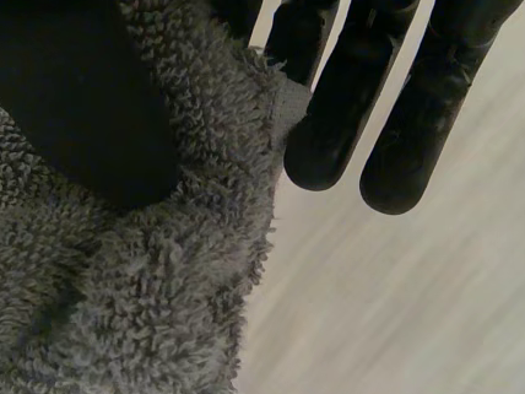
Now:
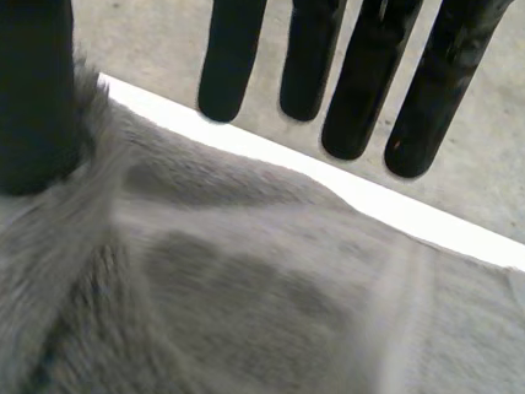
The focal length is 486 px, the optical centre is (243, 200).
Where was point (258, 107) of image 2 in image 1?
[258, 383]
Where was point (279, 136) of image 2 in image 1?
out of view
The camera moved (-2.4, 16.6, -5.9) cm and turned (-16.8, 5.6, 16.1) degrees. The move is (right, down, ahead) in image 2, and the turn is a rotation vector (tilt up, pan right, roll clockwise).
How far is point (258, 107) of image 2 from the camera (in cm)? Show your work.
Match in image 1: (258, 383)
Lens distortion: small
Without the rotation = (258, 383) rotated by (16.8, -5.6, -16.1) degrees = (239, 230)
Disparity in y = 230 - 107 = 123 px
Pixels from centre = 230 - 200 = 30 px
Depth = (focal length * move down - pixels from centre * move ahead) / disparity = (486 * 16.6 - 30 * (-5.9)) / 123 = (8067.6 - (-177)) / 123 = 8244.6 / 123 = 67.0 cm
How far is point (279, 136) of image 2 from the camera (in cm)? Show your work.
Match in image 1: out of view, so can't triangulate
Estimated depth ≈ 65.8 cm
